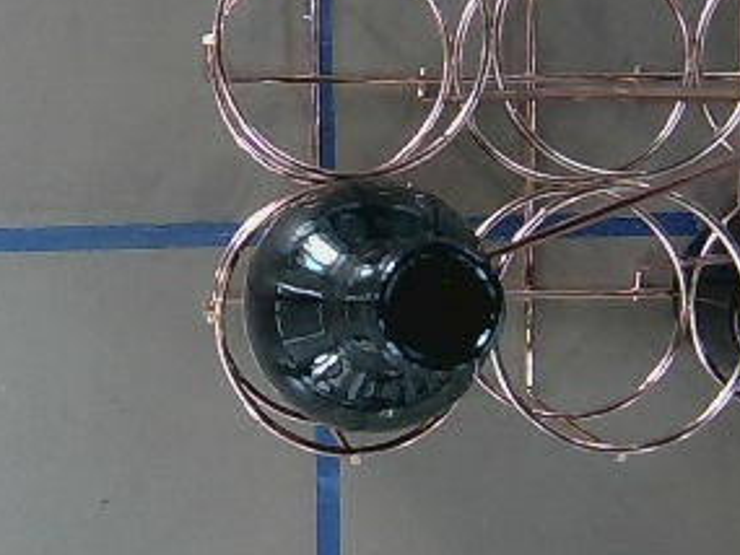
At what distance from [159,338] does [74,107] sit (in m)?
0.100

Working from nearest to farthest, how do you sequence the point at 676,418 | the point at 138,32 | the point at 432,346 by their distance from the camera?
1. the point at 432,346
2. the point at 138,32
3. the point at 676,418

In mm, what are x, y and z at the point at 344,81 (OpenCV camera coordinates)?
(-11, -79, 486)

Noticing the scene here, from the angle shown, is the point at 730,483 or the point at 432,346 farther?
the point at 730,483

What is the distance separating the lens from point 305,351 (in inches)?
12.65

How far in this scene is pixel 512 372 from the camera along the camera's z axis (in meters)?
0.502

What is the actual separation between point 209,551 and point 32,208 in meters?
0.159

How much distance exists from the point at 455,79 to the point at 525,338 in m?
0.113

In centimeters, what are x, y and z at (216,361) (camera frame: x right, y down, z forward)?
(-6.3, 3.5, 48.8)

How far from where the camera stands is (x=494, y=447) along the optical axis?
19.87 inches

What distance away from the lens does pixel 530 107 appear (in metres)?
0.496

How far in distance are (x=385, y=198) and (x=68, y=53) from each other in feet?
0.644

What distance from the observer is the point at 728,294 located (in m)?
0.442

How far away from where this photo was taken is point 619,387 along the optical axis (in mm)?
509

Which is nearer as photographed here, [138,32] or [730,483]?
[138,32]

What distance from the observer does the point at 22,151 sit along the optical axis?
0.473 metres

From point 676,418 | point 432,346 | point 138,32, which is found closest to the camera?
point 432,346

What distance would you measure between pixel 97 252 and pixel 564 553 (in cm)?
23.1

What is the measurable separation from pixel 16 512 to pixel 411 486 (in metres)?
0.163

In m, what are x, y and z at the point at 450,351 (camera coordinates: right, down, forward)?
(0.016, 0.015, 0.239)

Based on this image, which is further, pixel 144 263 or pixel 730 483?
pixel 730 483

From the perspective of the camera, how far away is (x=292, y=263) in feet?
1.071

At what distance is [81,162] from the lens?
1.562 feet
